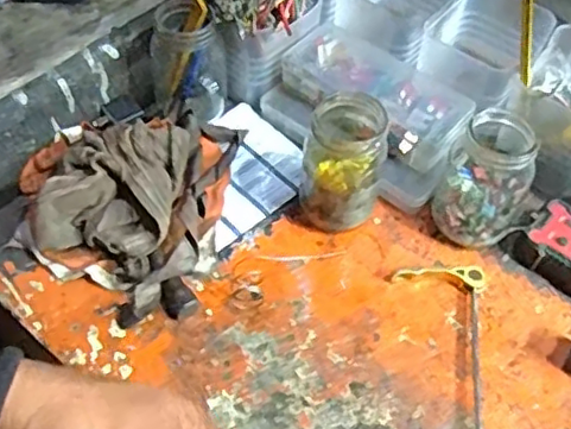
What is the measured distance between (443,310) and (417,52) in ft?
0.75

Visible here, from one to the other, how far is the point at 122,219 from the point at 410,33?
0.961 feet

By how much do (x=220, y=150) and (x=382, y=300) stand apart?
0.632ft

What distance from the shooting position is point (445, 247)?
57.4 centimetres

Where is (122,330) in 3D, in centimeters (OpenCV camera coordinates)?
(-11.6, 8.1, 51.6)

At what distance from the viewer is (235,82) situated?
62.7cm

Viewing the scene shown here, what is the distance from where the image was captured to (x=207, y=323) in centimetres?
52.5

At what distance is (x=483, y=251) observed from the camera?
1.866ft

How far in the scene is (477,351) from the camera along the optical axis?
51.8 centimetres

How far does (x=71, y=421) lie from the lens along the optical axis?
337 millimetres

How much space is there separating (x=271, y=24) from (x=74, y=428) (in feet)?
1.21

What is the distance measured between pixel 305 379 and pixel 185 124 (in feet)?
0.73

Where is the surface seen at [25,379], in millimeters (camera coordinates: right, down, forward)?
(-125, 78, 349)

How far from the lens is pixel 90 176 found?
1.748 feet

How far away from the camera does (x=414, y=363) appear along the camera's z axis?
1.682ft

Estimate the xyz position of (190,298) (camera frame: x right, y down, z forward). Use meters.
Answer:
(-0.068, 0.058, 0.514)

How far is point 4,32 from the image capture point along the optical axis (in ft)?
1.92
